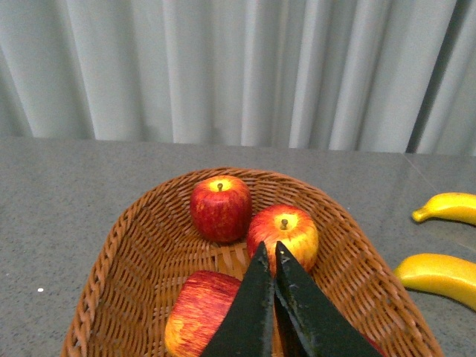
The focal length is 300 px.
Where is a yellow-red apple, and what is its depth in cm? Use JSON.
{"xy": [286, 223], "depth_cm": 27.9}
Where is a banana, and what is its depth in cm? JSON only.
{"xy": [447, 275], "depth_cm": 29.0}
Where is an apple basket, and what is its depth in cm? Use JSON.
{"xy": [154, 248], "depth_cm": 31.8}
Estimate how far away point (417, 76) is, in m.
0.529
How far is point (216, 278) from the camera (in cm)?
21.3
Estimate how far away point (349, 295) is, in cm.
26.2
